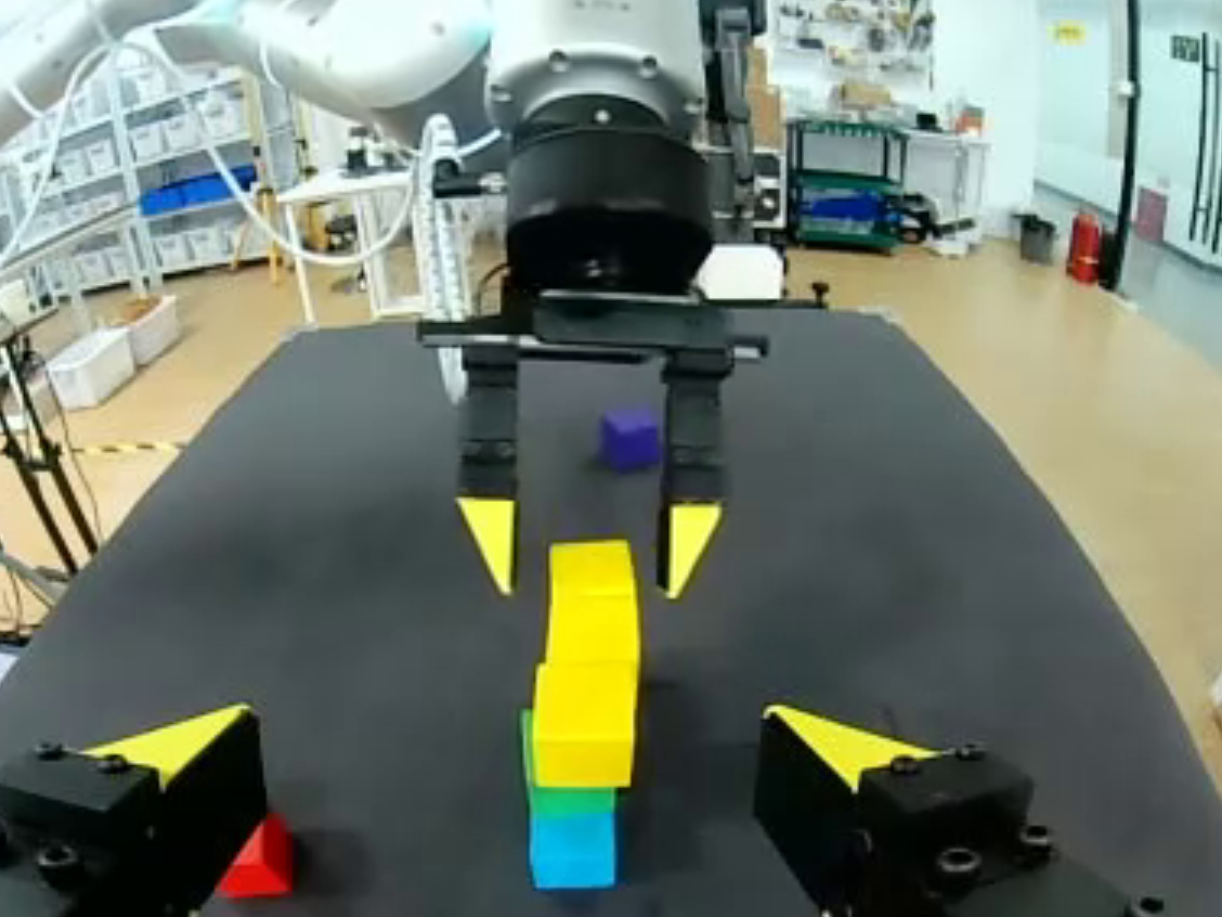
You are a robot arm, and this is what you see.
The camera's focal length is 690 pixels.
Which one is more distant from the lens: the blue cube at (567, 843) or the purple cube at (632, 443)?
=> Of the blue cube at (567, 843) and the purple cube at (632, 443), the camera is farther from the purple cube.
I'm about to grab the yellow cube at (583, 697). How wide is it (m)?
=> Edge to edge, the yellow cube at (583, 697) spans 0.030 metres.
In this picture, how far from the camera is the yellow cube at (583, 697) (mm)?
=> The estimated depth of the yellow cube at (583, 697) from the camera is 201 millimetres.
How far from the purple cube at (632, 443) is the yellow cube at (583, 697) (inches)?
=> The direct distance between the yellow cube at (583, 697) and the purple cube at (632, 443) works out to 10.9 inches.
